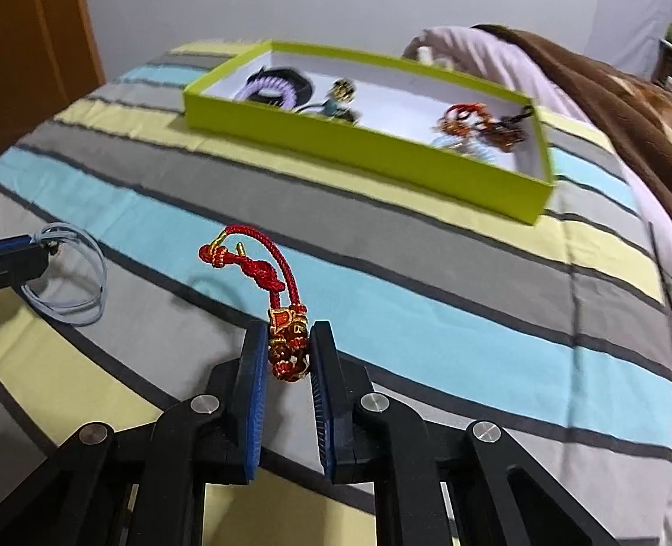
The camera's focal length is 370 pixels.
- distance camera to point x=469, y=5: 1.039 m
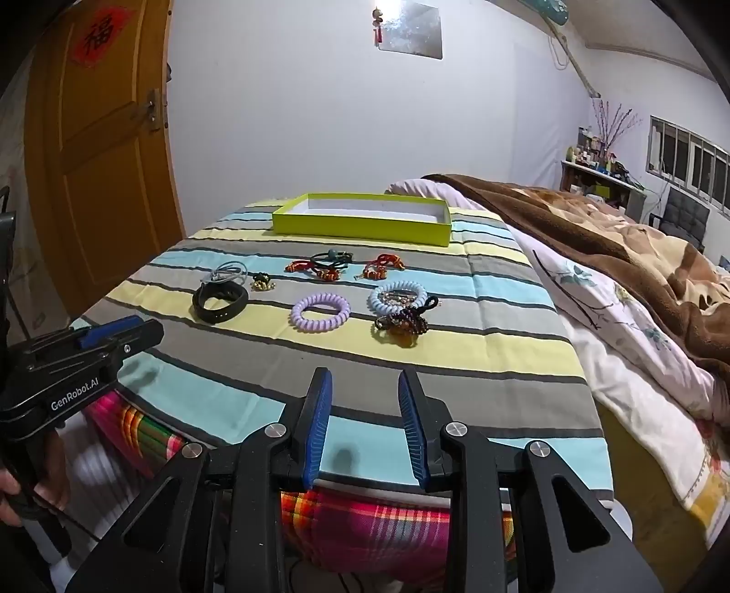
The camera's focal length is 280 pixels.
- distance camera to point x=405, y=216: 0.491 m
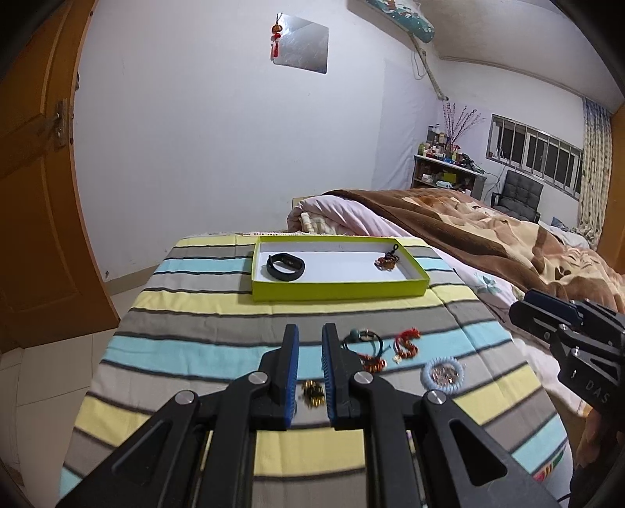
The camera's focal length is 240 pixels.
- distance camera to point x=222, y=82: 0.899 m
